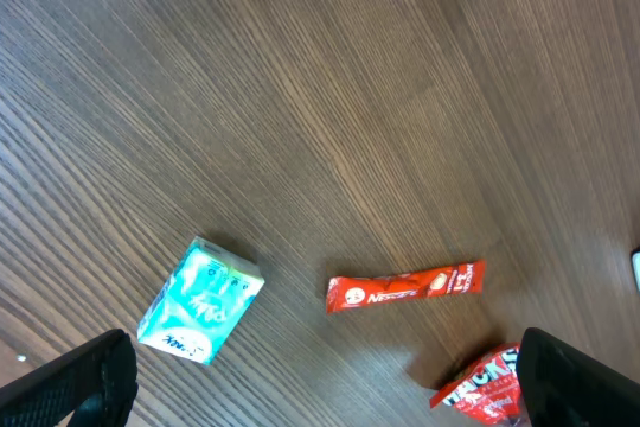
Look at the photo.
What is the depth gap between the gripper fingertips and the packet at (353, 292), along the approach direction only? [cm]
17.1 centimetres.
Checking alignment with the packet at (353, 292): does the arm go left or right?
Right.
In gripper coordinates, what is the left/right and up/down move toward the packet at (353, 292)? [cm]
Right: 2.1 centimetres / down: 11.3 centimetres.
